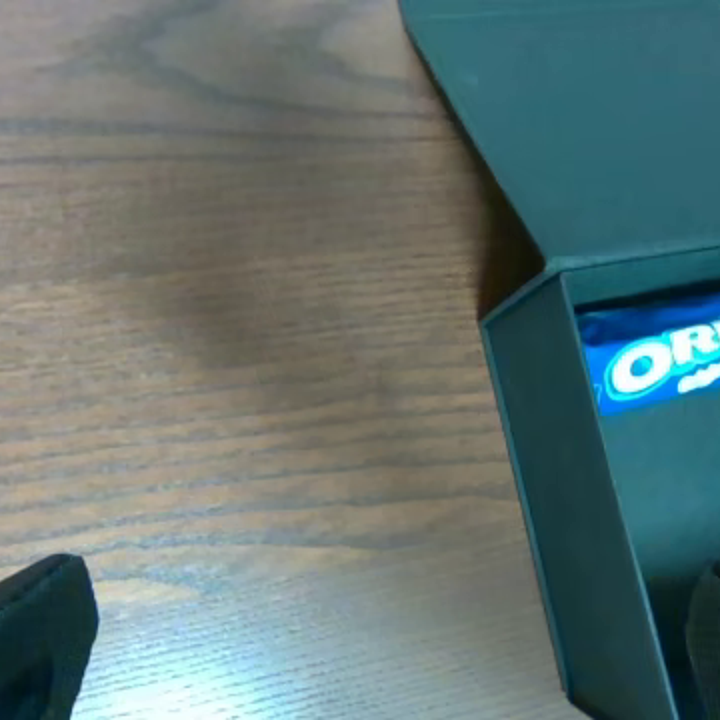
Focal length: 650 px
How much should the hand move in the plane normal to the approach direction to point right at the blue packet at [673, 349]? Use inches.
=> right 5.0 in and down 1.9 in
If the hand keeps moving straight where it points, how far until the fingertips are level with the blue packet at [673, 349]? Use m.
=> 0.190 m
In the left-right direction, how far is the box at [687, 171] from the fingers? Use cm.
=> right 13.4 cm
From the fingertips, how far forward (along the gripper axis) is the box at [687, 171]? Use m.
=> 0.225 m
